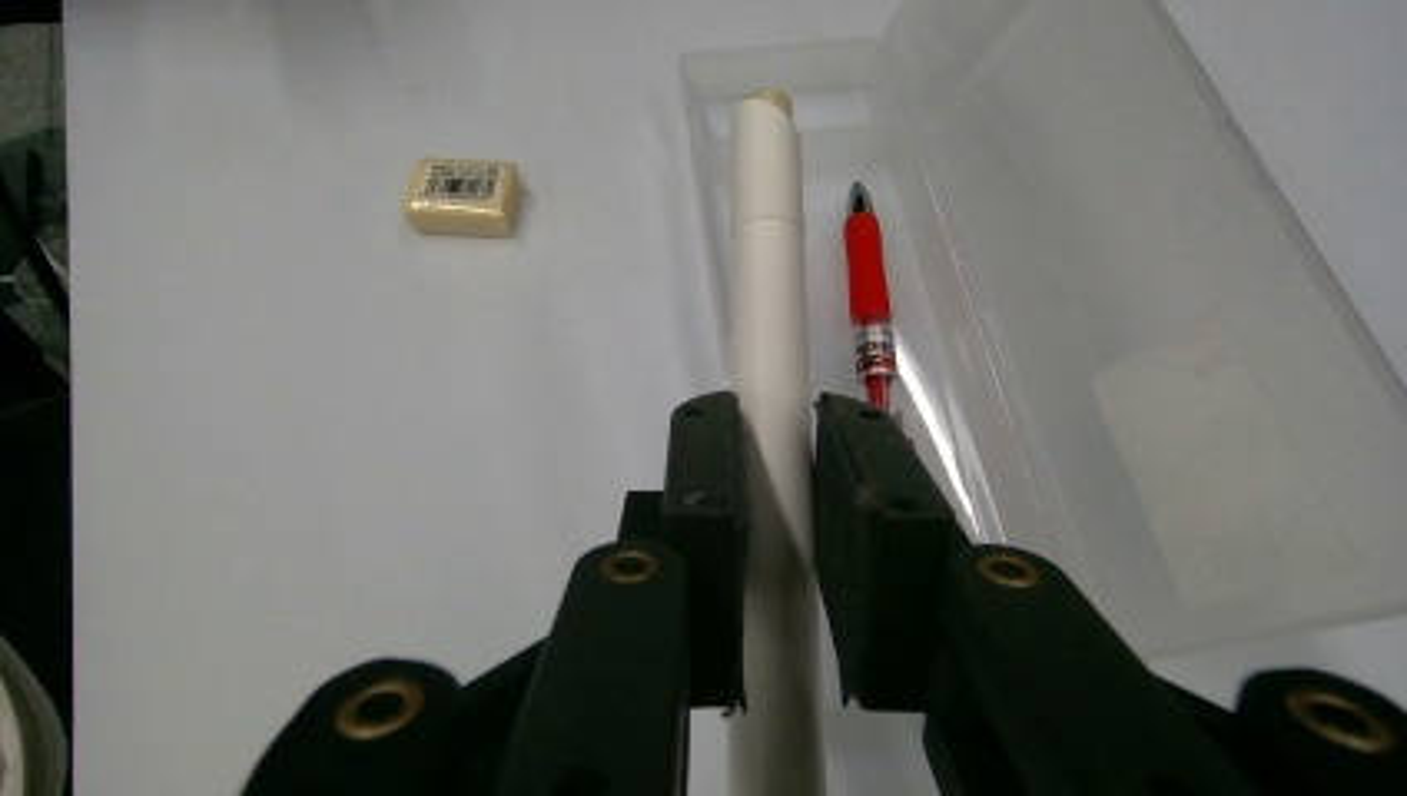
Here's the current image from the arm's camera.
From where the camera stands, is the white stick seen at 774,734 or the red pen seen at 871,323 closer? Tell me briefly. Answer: Should be the white stick.
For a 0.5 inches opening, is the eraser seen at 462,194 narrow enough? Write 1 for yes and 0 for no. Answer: 0
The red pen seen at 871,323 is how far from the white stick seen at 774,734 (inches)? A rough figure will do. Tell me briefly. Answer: Roughly 5 inches in a straight line.
